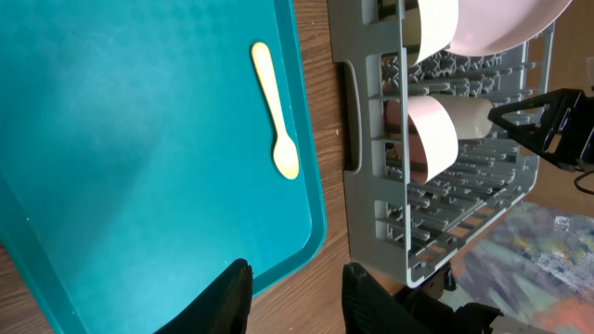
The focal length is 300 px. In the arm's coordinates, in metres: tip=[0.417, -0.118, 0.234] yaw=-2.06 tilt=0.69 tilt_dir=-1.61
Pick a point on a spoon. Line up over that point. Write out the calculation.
Spoon: at (285, 157)
Going straight down, the gripper lands at: (146, 166)
Offset right in the picture ≈ 0.153 m
Offset up in the picture ≈ -0.002 m
Picture right, in the arm's axes = (cos(yaw), sin(yaw)) = (cos(-2.06), sin(-2.06)) = (-0.470, -0.883)
Picture up, in the arm's axes = (-sin(yaw), cos(yaw)) = (0.883, -0.470)
Move = offset right × picture right + offset up × picture up = 0.153 × (-0.470, -0.883) + (-0.002) × (0.883, -0.470) = (-0.074, -0.134) m
New position = tip + move = (0.417, -0.118) + (-0.074, -0.134) = (0.343, -0.252) m
Length of the move = √((-0.074)² + (-0.134)²) = 0.153 m
Lined up before the move (within 0.02 m)? 0.153 ≥ 0.02, so no
